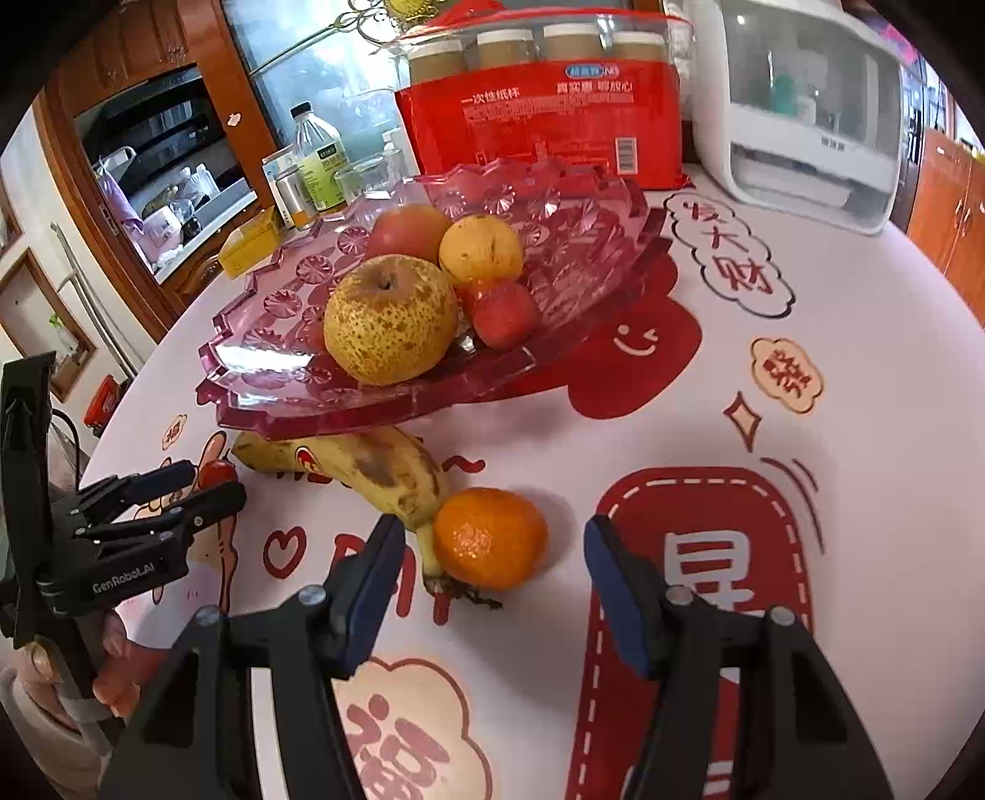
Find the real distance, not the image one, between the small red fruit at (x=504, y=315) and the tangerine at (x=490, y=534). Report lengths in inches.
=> 4.1 inches.
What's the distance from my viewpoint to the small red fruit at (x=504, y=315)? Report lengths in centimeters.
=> 17.5 centimeters.
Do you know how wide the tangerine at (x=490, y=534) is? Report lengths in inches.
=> 1.5 inches.
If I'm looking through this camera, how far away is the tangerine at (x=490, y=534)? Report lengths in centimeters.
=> 11.6 centimeters.
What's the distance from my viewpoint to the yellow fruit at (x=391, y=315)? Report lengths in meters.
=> 0.161 meters.
